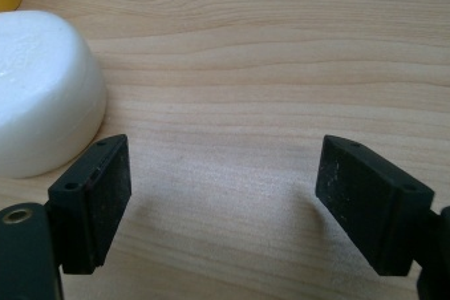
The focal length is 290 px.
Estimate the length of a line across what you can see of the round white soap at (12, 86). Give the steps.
Actual size ≈ 6.5 cm
Endpoints: (12, 12), (12, 177)
Size in pixels = 177 − 12 = 165 px
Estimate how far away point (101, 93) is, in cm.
12.0
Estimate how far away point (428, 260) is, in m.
0.06
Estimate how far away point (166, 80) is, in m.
0.14
